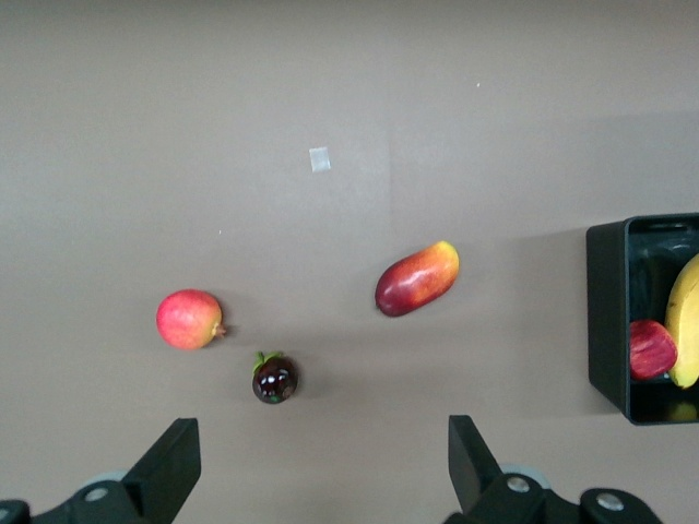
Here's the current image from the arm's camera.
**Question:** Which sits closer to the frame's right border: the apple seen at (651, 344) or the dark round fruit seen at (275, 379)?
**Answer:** the apple

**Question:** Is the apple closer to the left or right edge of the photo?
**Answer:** right

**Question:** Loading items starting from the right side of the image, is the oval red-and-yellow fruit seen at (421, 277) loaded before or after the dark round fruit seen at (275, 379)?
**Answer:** before

